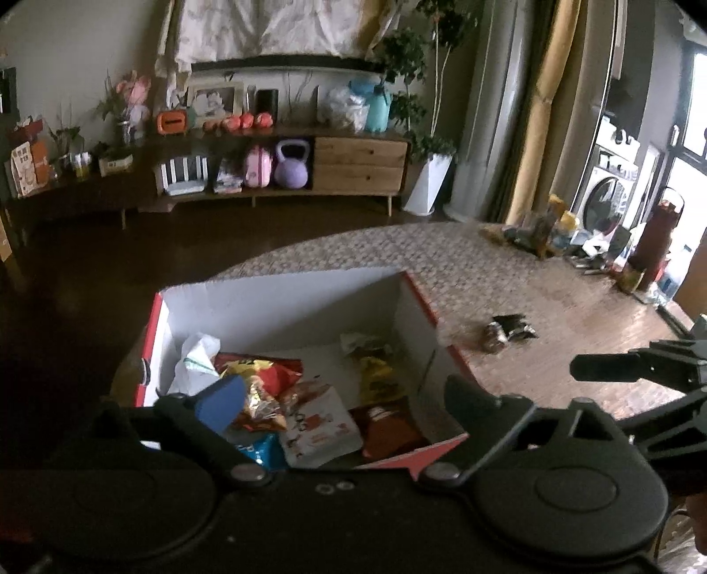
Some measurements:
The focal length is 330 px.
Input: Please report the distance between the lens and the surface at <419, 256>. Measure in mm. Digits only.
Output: 613
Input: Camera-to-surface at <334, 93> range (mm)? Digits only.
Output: 1477
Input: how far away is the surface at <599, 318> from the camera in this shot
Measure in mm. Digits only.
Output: 525
